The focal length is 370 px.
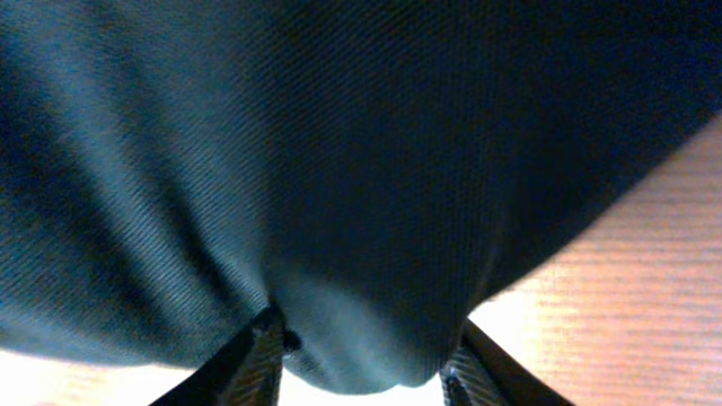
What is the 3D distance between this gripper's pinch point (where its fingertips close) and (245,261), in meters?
0.037

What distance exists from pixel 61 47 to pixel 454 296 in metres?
0.114

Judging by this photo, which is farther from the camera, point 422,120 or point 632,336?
point 632,336

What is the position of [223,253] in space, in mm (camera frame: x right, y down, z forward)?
(-38, 15, 104)

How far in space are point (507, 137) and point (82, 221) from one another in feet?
0.389

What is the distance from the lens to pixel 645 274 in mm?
97

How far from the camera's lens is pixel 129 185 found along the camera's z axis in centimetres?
10.0

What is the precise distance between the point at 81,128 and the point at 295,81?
0.062 m

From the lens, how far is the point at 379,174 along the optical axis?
89 mm

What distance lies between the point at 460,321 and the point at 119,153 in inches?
3.87

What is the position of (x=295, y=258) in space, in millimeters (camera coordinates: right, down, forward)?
(-17, 15, 99)

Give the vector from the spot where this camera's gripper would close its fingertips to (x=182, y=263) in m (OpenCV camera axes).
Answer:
(-0.051, -0.017, 0.011)

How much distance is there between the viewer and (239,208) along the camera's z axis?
0.097 m

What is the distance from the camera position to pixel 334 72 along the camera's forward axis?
79mm

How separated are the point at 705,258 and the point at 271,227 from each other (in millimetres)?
112

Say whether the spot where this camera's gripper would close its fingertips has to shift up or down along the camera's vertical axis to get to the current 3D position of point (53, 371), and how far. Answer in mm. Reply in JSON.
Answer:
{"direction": "down", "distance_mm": 53}

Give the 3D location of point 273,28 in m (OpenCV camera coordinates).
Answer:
(-0.018, -0.036, 0.077)

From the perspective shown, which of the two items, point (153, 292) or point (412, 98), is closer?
point (412, 98)

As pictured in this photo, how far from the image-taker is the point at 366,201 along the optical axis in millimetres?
92

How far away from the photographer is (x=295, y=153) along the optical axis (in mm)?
90

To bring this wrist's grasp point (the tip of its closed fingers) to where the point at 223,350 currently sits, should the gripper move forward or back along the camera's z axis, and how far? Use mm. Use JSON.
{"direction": "back", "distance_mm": 24}

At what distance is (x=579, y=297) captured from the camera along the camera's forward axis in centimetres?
10.4

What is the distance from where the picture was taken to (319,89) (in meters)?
0.082

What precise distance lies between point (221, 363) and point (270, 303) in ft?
0.130
